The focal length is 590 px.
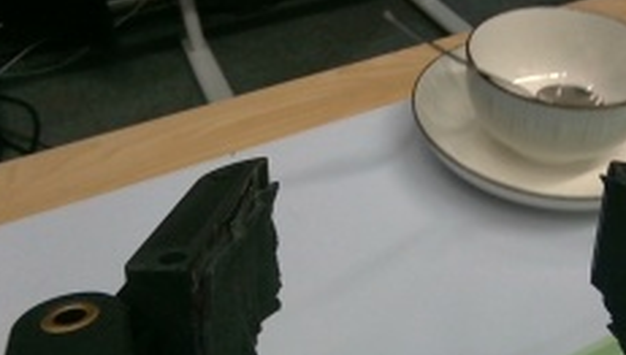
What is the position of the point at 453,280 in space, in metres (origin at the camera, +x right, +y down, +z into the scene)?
(0.074, 0.054, 0.302)

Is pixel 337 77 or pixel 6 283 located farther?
pixel 337 77

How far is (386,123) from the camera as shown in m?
0.41

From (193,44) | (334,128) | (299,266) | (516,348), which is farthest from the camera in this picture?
(193,44)

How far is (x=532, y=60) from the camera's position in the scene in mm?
370

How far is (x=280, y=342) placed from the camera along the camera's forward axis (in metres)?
0.29

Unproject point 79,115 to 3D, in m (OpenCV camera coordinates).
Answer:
(-0.605, -0.163, 1.628)

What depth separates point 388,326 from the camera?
0.28 m

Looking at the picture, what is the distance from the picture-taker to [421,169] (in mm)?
371

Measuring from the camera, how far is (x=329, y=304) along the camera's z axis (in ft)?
0.98

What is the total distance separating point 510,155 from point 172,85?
146.2 centimetres

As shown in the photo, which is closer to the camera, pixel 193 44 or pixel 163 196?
pixel 163 196

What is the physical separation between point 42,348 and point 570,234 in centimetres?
30.3

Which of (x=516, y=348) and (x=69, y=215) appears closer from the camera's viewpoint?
(x=516, y=348)

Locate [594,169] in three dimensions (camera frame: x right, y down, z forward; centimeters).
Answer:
(16.9, -0.5, 33.6)

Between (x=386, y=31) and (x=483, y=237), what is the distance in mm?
1578

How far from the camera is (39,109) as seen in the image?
5.471 ft

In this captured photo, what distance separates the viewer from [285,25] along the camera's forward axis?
1.90m

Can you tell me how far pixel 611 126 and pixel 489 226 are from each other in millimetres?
85

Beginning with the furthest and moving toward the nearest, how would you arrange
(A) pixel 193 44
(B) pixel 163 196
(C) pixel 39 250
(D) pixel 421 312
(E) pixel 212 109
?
(A) pixel 193 44 > (E) pixel 212 109 > (B) pixel 163 196 > (C) pixel 39 250 > (D) pixel 421 312

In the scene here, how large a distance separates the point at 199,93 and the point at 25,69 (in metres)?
0.57

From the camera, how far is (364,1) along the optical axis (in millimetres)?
1994

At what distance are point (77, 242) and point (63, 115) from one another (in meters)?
1.40
